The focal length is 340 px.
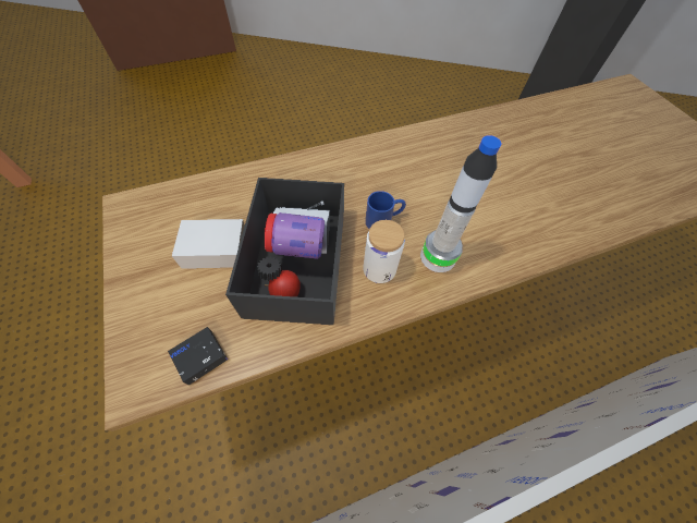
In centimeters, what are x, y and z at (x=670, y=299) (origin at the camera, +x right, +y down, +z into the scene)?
(154.1, 18.0, 161.8)

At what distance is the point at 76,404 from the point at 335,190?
1360 millimetres

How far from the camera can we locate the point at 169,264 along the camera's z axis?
794mm

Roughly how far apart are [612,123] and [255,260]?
3.989 ft

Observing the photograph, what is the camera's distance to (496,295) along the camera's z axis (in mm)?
1603

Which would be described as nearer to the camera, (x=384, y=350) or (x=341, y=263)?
(x=341, y=263)

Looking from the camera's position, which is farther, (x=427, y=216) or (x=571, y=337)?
(x=571, y=337)

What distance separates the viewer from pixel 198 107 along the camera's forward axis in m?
2.277

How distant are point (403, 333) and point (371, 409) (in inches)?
13.50

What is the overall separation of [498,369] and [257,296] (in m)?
1.196

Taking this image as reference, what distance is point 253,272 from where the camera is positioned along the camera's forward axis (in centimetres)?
77.5

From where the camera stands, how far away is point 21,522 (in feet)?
3.690

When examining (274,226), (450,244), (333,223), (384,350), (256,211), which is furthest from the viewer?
(384,350)

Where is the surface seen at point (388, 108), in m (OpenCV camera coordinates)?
(0.273, -1.052, 2.323)

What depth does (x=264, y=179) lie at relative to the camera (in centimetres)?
77.8

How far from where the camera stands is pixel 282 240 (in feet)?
2.192

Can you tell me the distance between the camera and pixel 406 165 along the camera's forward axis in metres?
0.984
